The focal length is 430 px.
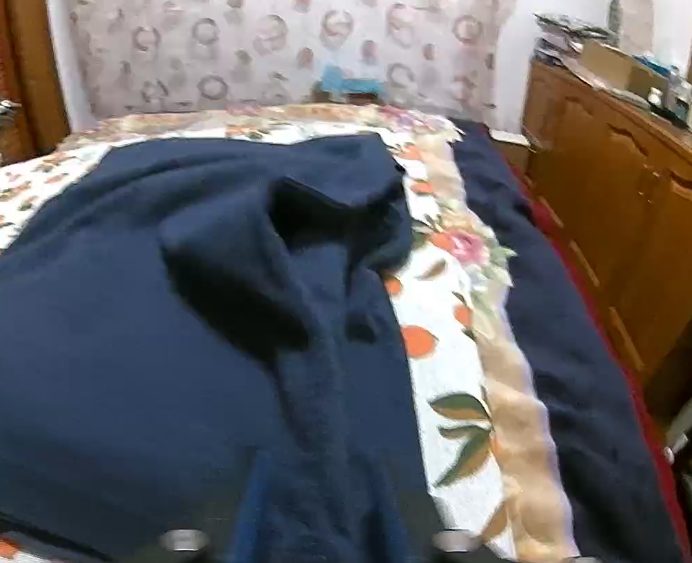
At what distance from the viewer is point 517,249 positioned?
2.484 feet

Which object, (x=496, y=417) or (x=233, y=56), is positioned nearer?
(x=496, y=417)

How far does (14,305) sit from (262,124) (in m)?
1.182

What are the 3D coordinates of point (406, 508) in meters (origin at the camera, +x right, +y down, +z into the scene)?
(0.014, 0.048, 0.082)

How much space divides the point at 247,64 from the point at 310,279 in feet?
6.780

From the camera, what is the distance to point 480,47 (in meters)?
1.762

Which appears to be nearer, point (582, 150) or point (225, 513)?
point (225, 513)

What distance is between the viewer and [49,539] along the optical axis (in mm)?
112

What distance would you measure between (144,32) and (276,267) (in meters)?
2.254

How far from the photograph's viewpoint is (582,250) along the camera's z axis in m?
1.457

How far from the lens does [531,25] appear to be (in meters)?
1.681

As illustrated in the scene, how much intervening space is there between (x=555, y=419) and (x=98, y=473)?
492 millimetres

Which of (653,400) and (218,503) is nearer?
(218,503)

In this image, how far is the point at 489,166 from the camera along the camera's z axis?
107.5 centimetres

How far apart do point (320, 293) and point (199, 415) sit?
73mm

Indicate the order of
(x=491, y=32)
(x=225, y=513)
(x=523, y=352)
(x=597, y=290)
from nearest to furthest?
(x=225, y=513), (x=523, y=352), (x=597, y=290), (x=491, y=32)

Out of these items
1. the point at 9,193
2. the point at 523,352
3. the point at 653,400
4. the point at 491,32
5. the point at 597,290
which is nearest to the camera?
the point at 9,193

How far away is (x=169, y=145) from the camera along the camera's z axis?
0.995 feet

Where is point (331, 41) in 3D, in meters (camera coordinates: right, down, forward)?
(-0.050, -1.164, 1.825)

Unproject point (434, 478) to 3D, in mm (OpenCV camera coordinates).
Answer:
(36, 76, 152)

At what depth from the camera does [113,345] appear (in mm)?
164

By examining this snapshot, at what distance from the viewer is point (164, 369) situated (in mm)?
158

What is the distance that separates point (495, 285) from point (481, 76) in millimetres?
1622
